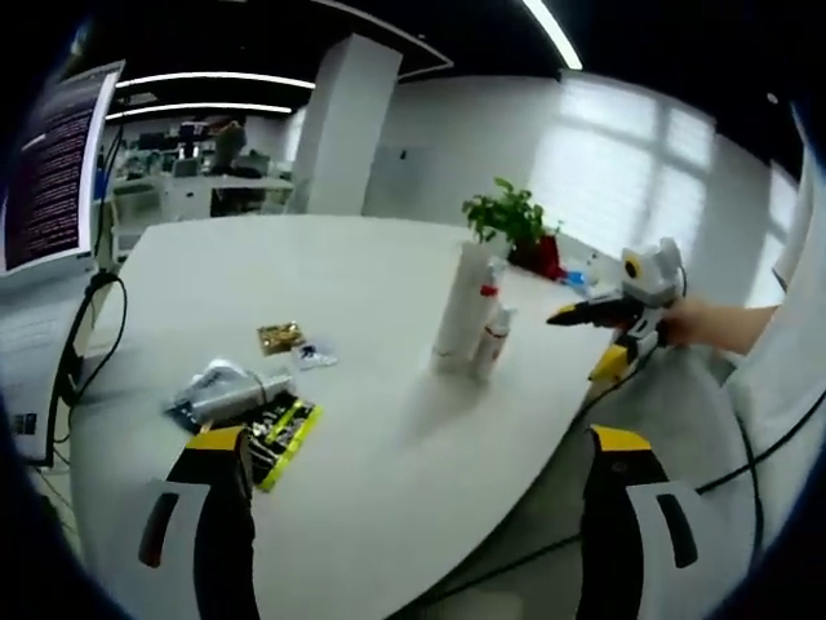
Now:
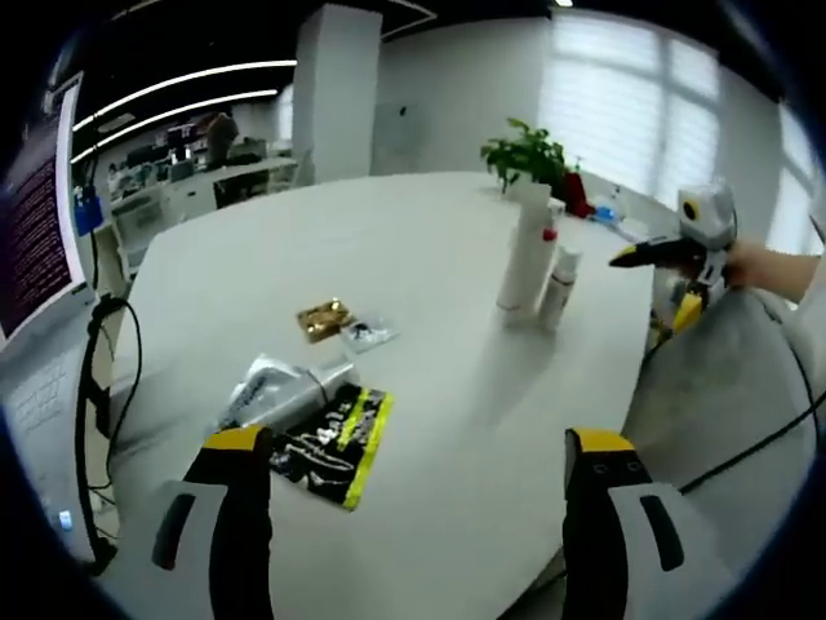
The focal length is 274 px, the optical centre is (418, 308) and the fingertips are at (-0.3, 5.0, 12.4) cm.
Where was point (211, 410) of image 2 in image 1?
[169, 388]
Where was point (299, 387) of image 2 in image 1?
[245, 385]
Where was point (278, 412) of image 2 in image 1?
[223, 400]
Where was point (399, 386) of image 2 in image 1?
[329, 403]
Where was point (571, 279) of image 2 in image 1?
[503, 333]
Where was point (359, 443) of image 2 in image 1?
[284, 441]
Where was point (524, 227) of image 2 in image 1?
[462, 282]
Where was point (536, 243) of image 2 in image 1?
[474, 297]
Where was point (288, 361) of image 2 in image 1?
[242, 364]
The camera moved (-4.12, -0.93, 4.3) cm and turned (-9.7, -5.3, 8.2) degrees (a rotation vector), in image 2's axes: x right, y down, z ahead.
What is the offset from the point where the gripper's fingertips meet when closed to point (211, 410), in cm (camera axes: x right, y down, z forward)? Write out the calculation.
Same point in image 1: (169, 388)
Lens distortion: too large to triangulate
Depth: about 20.6 cm
Right of the camera: about -21.2 cm
Down from the camera: about 10.4 cm
Offset = (right, down, depth) - fingertips = (-21.2, 10.4, 20.6) - (-0.3, 5.0, 12.4) = (-20.9, 5.4, 8.2) cm
If I closed now, would that point be between the fingertips? no
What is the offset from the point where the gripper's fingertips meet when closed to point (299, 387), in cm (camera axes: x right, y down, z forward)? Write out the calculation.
Same point in image 1: (245, 385)
Lens distortion: too large to triangulate
Depth: about 21.6 cm
Right of the camera: about -10.4 cm
Down from the camera: about 6.9 cm
Offset = (right, down, depth) - fingertips = (-10.4, 6.9, 21.6) - (-0.3, 5.0, 12.4) = (-10.1, 1.9, 9.2) cm
If I closed now, would that point be between the fingertips? no
